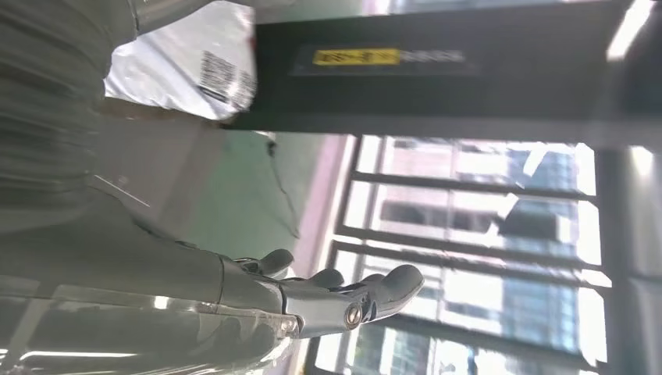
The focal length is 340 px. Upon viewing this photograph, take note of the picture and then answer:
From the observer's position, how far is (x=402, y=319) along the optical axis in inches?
86.03

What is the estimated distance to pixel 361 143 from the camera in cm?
263.7
